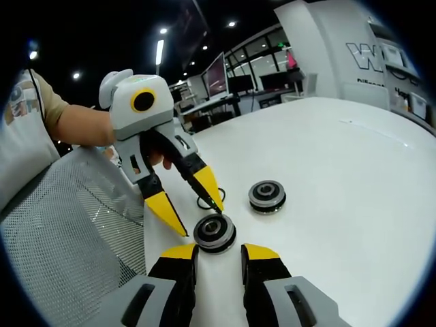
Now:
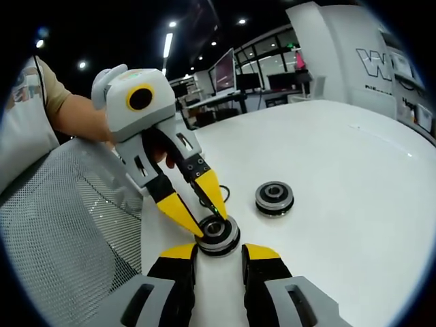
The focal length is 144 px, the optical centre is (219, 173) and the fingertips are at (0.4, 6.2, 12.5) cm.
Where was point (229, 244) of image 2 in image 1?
[226, 241]
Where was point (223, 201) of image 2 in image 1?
[220, 200]
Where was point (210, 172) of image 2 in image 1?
[207, 168]
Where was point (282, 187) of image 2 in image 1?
[273, 185]
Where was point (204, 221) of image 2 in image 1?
[202, 221]
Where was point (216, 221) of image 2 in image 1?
[213, 220]
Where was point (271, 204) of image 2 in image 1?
[264, 202]
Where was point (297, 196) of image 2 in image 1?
[289, 193]
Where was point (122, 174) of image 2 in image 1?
[122, 183]
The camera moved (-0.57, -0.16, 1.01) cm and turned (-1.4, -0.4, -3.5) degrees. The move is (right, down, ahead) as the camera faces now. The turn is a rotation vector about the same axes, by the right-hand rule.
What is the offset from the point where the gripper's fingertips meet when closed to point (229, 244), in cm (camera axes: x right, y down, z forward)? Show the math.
Match in image 1: (226, 241)
Lens distortion: small
With the camera's turn undone = (226, 241) rotated by (1.4, 0.4, 3.5) degrees = (223, 237)
Parallax in y = 237 - 244 = -7 px, too small to triangulate
Depth ~ 11.3 cm
Right of the camera ~ 0.9 cm
Down from the camera ~ 6.1 cm
From the fingertips = (right, down, depth) - fingertips = (0.9, 6.1, 11.3) - (0.4, 6.2, 12.5) = (0.5, -0.1, -1.2) cm
Between the fingers? yes
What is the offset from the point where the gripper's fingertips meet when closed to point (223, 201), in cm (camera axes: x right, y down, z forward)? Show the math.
Match in image 1: (220, 200)
Lens distortion: small
With the camera's turn undone = (220, 200) rotated by (1.4, 0.4, 3.5) degrees = (219, 196)
Parallax in y = 196 - 201 = -5 px, too small to triangulate
Depth ~ 13.1 cm
Right of the camera = (x - centre x) * depth / focal length = (223 - 219) * 13.1 / 144 = 0.4 cm
Down from the camera = (y - centre y) * depth / focal length = (201 - 173) * 13.1 / 144 = 2.5 cm
From the fingertips = (right, down, depth) - fingertips = (0.4, 2.5, 13.1) - (0.4, 6.2, 12.5) = (0.0, -3.7, 0.6) cm
Between the fingers? no
